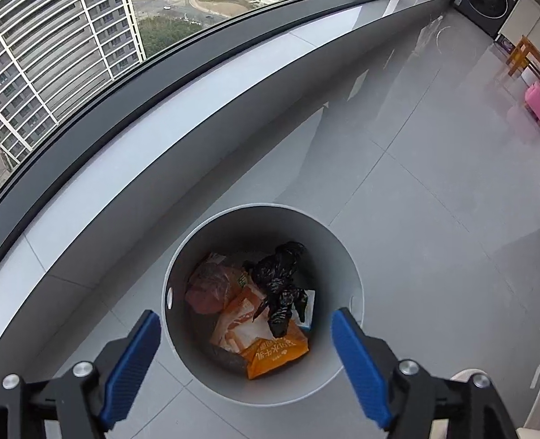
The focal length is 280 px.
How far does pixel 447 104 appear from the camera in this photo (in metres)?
0.892

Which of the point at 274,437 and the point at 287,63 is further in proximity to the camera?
the point at 287,63

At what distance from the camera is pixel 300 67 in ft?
2.015

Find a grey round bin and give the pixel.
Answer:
(338,256)

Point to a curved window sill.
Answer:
(154, 131)

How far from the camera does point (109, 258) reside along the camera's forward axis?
0.469 meters

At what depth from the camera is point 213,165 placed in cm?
59.9

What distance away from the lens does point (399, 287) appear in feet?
1.889

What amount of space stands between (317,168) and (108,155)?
0.466m

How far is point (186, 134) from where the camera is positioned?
458 millimetres

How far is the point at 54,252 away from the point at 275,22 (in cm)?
73.8

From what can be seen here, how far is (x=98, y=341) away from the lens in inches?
17.73

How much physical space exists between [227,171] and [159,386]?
488 mm

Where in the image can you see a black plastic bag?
(282, 292)

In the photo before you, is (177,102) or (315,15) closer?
(177,102)

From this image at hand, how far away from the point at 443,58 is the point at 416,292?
4.286 ft

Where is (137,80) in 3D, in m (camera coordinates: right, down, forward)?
(-0.260, -0.291, 0.471)

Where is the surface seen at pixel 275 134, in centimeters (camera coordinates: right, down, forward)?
(1.6, -21.7, 69.1)

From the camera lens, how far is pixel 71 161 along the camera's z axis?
0.387m

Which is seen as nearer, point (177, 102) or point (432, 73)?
point (177, 102)
